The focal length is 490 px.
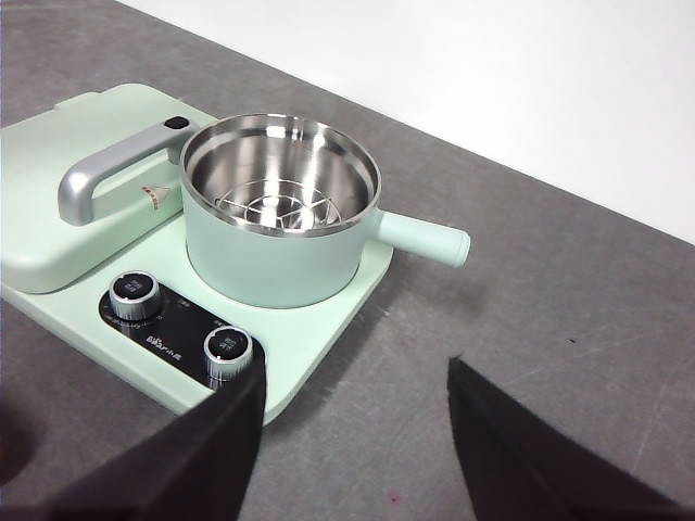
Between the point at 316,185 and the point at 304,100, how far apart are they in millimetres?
380

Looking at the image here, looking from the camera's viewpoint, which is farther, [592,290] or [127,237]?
[592,290]

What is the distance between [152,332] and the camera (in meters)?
0.35

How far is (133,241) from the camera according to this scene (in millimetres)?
412

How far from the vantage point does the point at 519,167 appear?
73.9cm

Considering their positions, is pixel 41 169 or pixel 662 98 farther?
pixel 662 98

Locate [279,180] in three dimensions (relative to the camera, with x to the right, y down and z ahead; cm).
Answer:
(-6.9, -7.0, 44.0)

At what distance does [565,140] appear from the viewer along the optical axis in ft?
2.26

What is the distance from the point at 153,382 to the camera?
330mm

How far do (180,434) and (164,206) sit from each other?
0.38m

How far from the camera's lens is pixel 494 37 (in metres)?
0.66

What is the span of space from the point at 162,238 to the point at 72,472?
0.19 metres

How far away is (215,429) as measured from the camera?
8.8 cm

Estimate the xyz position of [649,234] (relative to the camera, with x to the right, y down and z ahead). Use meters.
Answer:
(0.402, -0.033, 0.675)

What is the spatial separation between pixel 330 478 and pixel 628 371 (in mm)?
320

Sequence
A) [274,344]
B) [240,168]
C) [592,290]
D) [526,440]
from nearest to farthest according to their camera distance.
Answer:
[526,440] < [274,344] < [240,168] < [592,290]

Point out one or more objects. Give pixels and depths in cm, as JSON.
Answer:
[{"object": "dials", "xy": [182, 319], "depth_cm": 36.6}, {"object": "tabletop", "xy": [565, 315], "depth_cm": 53.0}]

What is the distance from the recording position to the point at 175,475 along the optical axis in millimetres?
74
